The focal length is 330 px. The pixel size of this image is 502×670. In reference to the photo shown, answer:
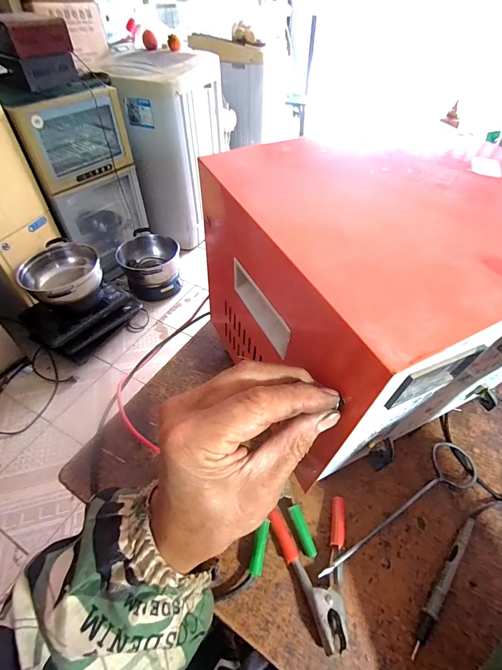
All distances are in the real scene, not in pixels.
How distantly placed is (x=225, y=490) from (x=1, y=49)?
1394 mm

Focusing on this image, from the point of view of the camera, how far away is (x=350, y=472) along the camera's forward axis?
1.080ft

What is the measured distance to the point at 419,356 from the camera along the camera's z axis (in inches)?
5.98

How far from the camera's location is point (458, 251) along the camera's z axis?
19.8 cm

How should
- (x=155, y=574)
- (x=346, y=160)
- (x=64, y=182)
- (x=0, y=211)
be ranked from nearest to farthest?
(x=155, y=574), (x=346, y=160), (x=0, y=211), (x=64, y=182)

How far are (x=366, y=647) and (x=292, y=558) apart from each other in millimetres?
77

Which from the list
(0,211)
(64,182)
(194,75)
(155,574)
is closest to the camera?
(155,574)

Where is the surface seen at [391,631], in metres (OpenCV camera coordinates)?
(0.109, 0.230, 0.256)

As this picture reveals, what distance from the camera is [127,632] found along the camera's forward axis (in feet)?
0.586

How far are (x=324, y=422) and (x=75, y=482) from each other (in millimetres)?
258

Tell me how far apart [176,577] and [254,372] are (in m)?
0.127

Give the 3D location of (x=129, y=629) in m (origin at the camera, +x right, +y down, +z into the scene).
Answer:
(-0.066, 0.160, 0.179)

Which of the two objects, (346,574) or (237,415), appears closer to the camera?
(237,415)

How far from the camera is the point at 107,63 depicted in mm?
1366

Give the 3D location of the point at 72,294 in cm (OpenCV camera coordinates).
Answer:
(-62.0, -14.1, 114.1)

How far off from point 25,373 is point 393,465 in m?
1.393

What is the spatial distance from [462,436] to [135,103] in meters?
1.582

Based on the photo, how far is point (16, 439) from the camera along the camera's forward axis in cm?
113.1

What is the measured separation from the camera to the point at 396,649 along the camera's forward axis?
0.818 ft

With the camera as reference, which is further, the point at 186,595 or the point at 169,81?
the point at 169,81

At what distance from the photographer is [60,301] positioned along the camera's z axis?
1.147 meters

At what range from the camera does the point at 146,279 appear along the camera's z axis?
151.1 cm

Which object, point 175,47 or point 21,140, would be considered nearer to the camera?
point 21,140
